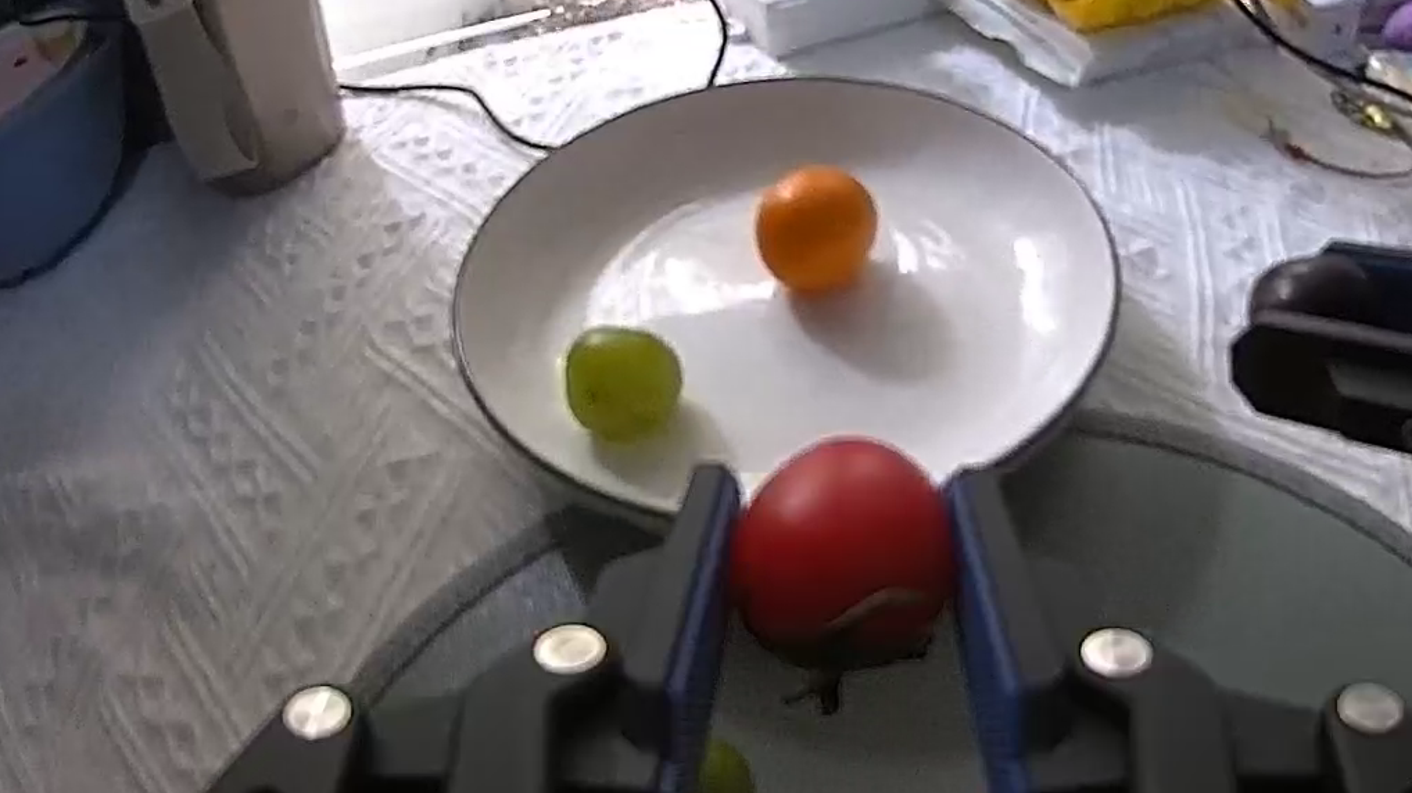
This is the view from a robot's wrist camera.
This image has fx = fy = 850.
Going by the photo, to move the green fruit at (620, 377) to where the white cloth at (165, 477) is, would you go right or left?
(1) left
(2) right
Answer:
(1) left
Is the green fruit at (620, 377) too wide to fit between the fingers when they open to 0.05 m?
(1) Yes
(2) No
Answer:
(2) No
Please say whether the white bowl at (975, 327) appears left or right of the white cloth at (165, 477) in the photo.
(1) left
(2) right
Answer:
(2) right
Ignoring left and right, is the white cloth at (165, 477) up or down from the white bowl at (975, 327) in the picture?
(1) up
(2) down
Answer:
(2) down
